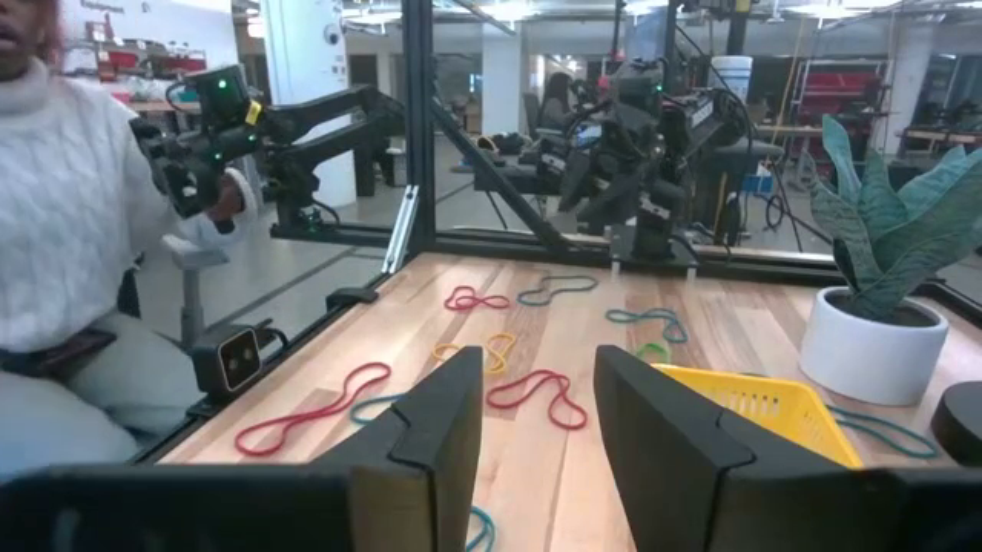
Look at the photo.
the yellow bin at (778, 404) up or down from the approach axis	down
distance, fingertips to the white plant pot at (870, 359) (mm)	442
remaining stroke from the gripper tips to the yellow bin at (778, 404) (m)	0.198
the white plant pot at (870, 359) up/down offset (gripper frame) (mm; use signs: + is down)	+155
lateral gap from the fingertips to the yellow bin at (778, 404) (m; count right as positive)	+0.187
